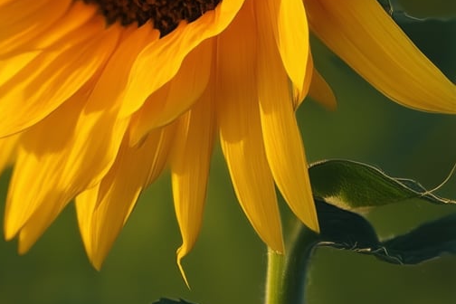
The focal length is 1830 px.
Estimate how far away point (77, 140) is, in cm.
57.2
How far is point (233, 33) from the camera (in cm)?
55.0
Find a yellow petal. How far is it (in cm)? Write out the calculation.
Position in the image: (245, 128)
Endpoints: (245, 4), (270, 248)
Size in the image = sqrt((270 - 245)^2 + (248 - 4)^2) = 245 px
True size: about 7.3 cm
Distance = focal length * true size / size in the image = 1830 * 7.3 / 245 = 54.5 cm
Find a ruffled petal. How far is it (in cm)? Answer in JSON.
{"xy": [281, 124], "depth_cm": 53.2}
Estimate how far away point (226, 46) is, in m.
0.55
